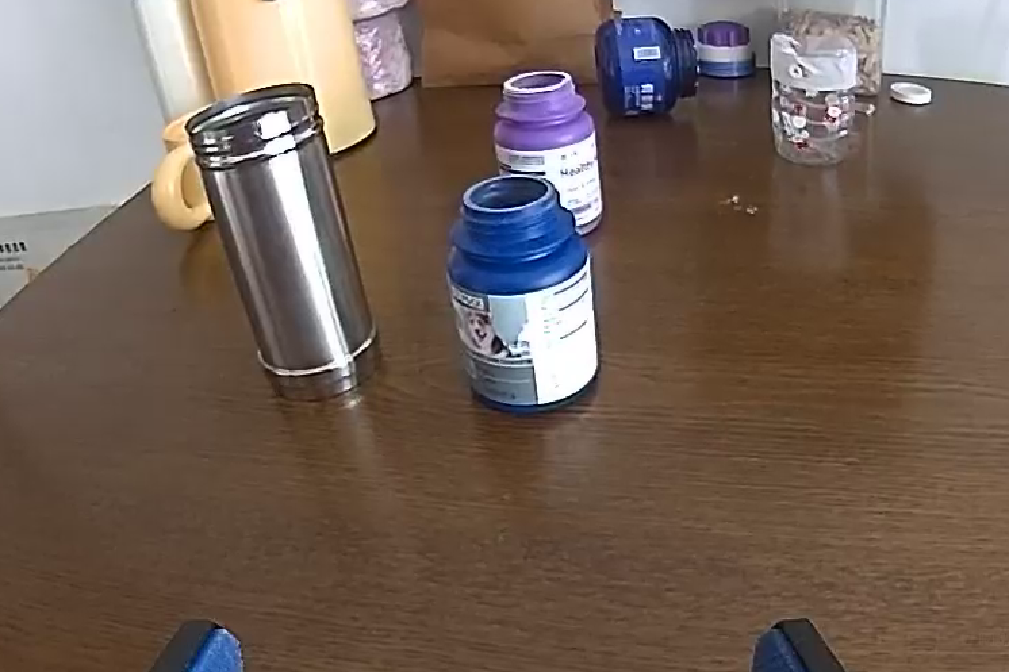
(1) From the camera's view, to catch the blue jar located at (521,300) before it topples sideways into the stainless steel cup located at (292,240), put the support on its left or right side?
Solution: left
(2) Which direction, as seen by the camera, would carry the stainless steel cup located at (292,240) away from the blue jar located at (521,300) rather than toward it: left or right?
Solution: left
